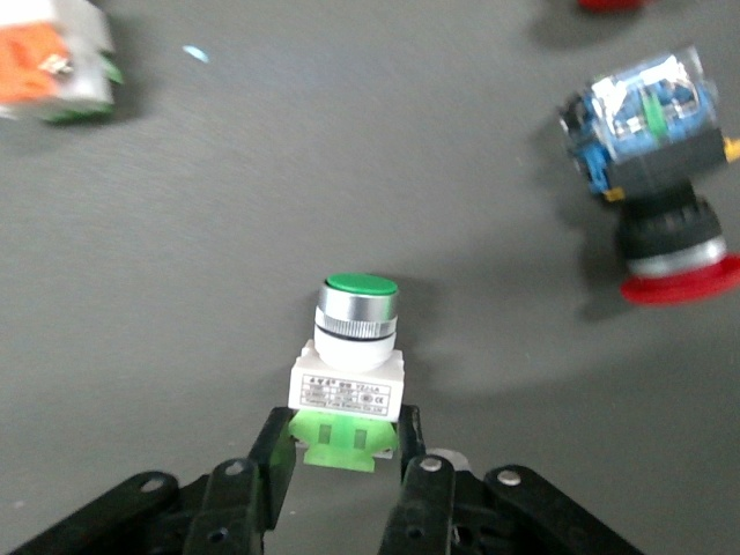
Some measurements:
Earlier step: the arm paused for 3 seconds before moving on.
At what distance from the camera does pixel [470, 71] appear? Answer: 162 mm
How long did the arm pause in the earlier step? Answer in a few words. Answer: 3 seconds
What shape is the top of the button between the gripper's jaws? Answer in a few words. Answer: Round and flat
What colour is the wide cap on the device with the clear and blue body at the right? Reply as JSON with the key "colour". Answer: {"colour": "red"}
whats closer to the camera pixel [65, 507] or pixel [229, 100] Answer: pixel [229, 100]
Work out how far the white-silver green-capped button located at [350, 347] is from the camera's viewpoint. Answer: 146 mm
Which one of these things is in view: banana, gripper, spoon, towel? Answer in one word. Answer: Gripper
